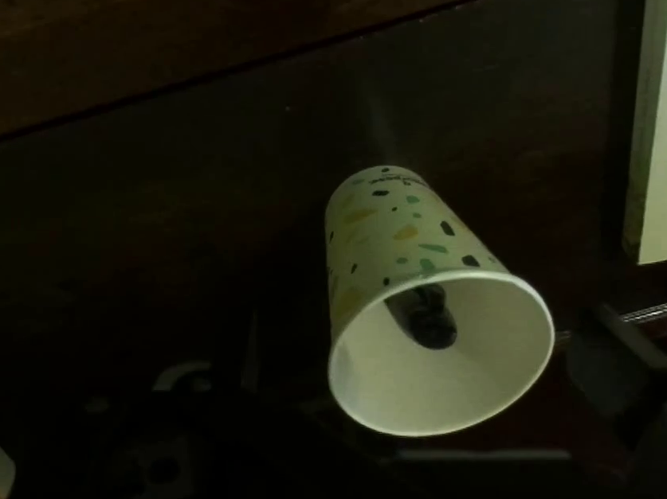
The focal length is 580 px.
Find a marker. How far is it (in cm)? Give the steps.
Position in the image: (424, 319)
Endpoints: (401, 327), (448, 311)
Size in the image = sqrt((448 - 401)^2 + (327 - 311)^2) = 50 px
Physical size: about 1.6 cm
Distance = focal length * physical size / size in the image = 580 * 1.6 / 50 = 18.6 cm
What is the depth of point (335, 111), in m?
0.276
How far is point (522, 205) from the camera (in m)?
0.318
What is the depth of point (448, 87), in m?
0.276
